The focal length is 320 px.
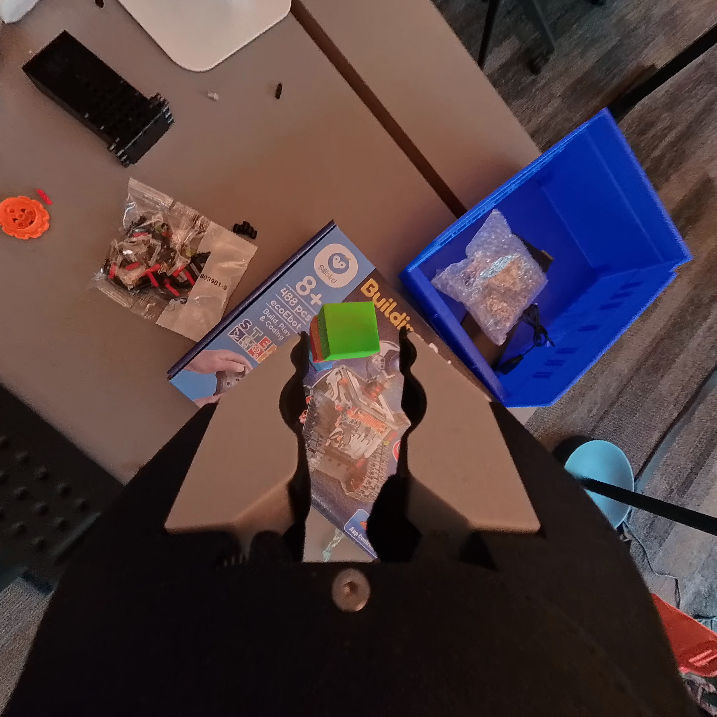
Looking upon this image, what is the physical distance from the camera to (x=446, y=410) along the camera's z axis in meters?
0.090

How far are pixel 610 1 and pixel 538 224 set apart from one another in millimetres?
1995

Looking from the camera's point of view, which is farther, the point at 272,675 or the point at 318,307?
the point at 318,307

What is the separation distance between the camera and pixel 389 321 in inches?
13.73

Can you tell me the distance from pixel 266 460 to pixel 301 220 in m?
0.369

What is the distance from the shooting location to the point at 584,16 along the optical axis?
148.9cm

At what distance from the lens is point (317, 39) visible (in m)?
0.405

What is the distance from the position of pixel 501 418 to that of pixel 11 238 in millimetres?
456

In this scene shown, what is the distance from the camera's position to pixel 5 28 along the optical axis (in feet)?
1.050

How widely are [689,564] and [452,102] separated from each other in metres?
2.144

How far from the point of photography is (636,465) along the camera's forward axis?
1.430 meters

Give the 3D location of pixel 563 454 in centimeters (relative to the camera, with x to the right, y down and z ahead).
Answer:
(81.6, 38.6, 129.1)

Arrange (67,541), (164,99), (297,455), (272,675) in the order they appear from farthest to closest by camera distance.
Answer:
(164,99) → (67,541) → (297,455) → (272,675)

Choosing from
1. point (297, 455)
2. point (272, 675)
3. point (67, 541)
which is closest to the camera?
point (272, 675)

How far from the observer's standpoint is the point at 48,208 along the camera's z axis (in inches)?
12.68

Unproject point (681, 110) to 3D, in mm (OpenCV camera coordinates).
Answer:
(1570, -1201, 1624)

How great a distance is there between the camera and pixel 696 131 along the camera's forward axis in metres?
1.644

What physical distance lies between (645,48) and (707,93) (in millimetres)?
428

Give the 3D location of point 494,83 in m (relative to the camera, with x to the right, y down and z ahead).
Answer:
(0.551, -1.114, 1.351)

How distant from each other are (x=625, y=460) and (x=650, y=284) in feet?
4.133

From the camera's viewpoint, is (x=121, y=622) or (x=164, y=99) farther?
(x=164, y=99)

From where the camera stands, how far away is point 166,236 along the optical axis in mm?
340

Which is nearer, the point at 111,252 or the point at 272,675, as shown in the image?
the point at 272,675
